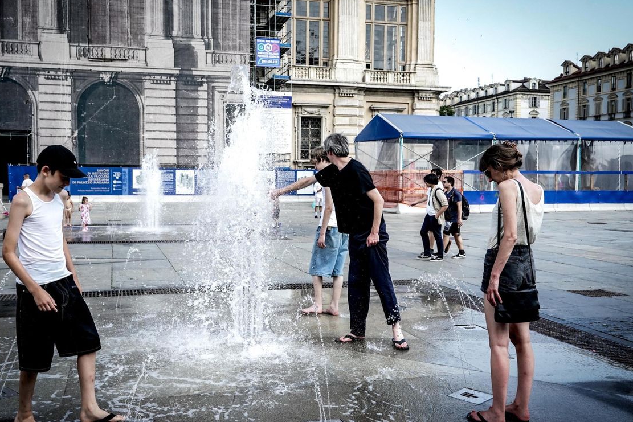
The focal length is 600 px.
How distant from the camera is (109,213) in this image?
23.0 meters

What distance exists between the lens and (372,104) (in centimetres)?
3879

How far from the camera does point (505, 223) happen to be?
362cm

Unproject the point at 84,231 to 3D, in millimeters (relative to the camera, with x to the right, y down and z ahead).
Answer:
(-6105, 539, 15537)

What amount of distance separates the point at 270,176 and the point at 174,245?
1736 cm

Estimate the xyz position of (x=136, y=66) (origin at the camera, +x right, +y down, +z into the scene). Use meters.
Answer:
(-9.44, -7.55, 31.18)

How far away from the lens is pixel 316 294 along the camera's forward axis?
6658 mm

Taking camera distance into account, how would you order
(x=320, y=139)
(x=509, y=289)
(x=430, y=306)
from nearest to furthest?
(x=509, y=289), (x=430, y=306), (x=320, y=139)

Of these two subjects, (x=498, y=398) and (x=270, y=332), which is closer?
(x=498, y=398)

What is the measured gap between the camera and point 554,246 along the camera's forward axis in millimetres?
13562

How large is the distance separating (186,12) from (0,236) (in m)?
21.7

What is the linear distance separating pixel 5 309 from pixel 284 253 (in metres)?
5.79

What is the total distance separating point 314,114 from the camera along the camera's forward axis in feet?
123

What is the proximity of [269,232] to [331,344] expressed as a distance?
1005 cm

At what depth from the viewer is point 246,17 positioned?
33.1 m

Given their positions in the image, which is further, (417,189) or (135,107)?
(135,107)

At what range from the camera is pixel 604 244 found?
14081mm

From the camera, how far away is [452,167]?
1098 inches

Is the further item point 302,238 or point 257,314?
point 302,238

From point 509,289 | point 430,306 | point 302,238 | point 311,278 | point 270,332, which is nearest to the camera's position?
point 509,289

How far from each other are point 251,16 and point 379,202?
1412 inches

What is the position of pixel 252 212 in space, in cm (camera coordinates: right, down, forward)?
(-91, 2, 846)

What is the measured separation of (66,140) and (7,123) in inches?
112
